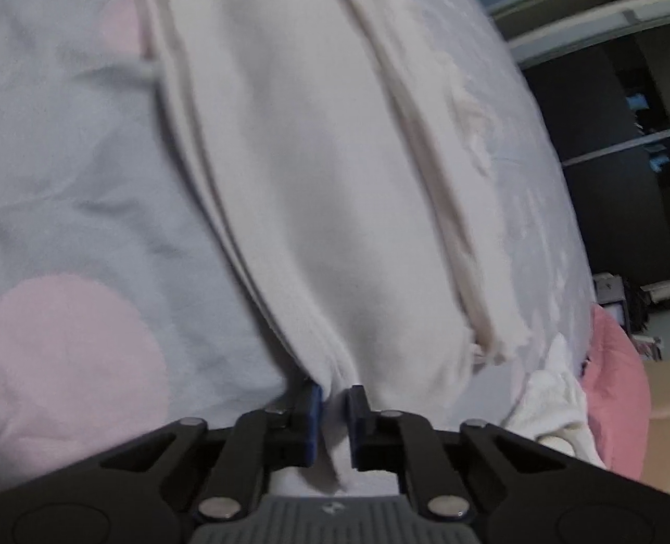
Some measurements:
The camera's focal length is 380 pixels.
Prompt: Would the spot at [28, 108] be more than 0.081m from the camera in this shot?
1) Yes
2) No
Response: 1)

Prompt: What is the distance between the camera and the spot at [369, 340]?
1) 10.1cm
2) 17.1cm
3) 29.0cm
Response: 2)

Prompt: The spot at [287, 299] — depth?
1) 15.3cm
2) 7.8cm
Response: 1)

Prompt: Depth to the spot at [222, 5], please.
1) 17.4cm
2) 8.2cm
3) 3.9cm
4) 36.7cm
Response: 1)

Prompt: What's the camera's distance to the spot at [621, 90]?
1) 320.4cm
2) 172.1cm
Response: 2)

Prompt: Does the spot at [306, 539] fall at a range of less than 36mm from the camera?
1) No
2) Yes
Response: 1)

